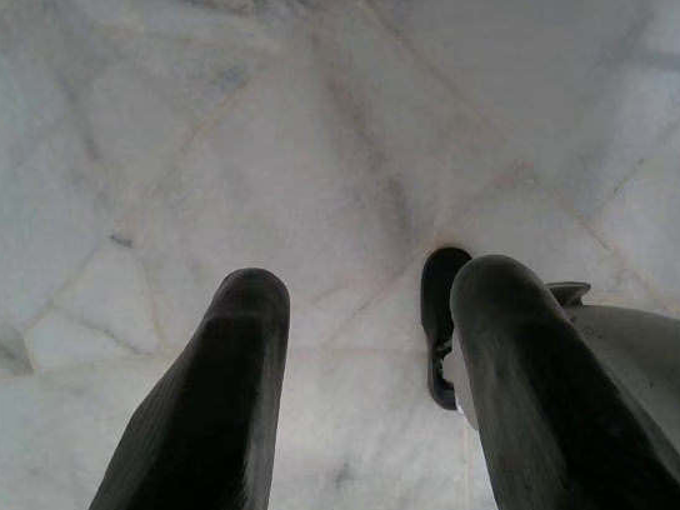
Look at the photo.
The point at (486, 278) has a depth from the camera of 3.7in.
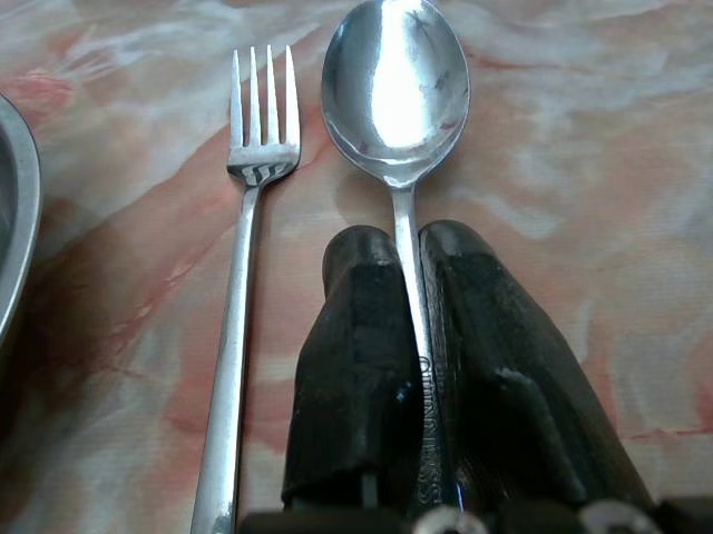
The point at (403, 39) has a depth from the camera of 5.2in.
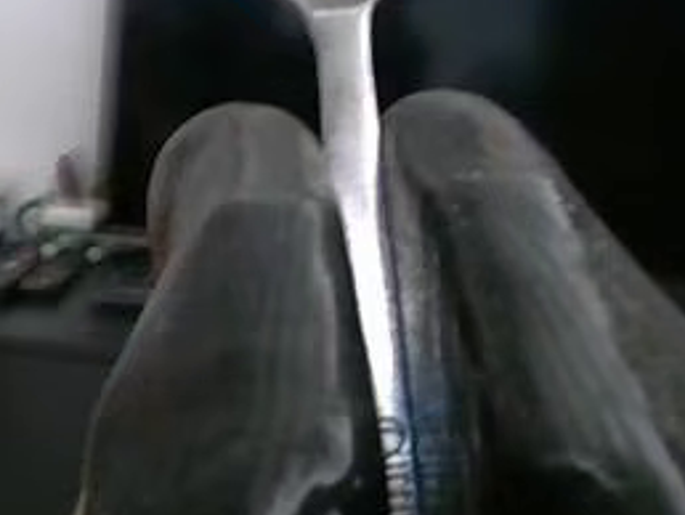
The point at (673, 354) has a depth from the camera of 2.8in.
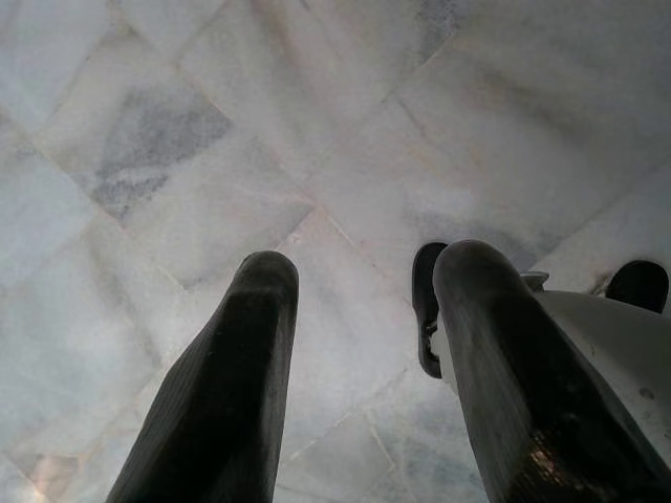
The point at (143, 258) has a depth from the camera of 26.6in.
